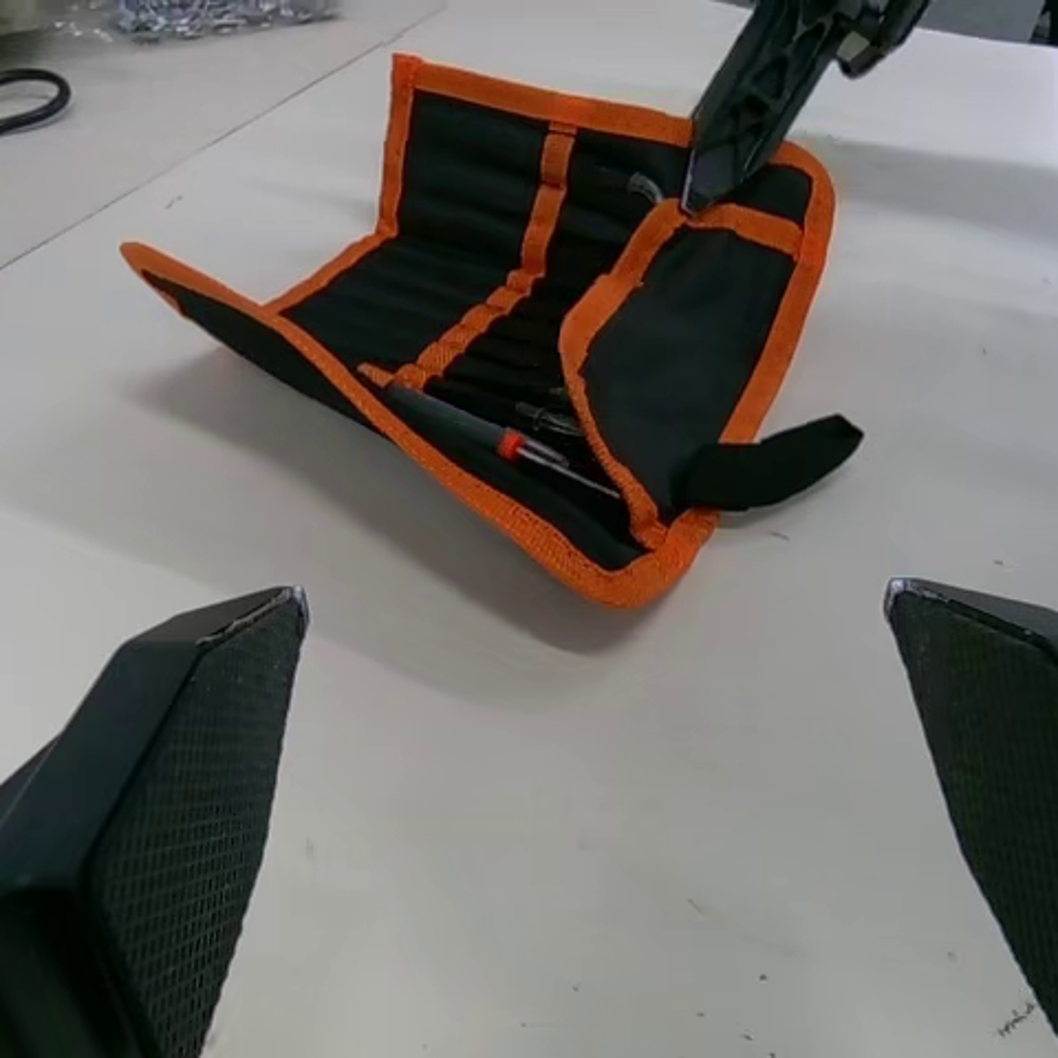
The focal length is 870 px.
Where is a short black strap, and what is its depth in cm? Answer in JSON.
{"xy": [732, 474], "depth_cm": 23.1}
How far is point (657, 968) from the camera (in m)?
0.150
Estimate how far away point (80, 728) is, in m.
0.066
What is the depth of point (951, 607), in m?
0.090
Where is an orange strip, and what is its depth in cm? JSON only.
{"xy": [512, 292], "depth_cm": 30.3}
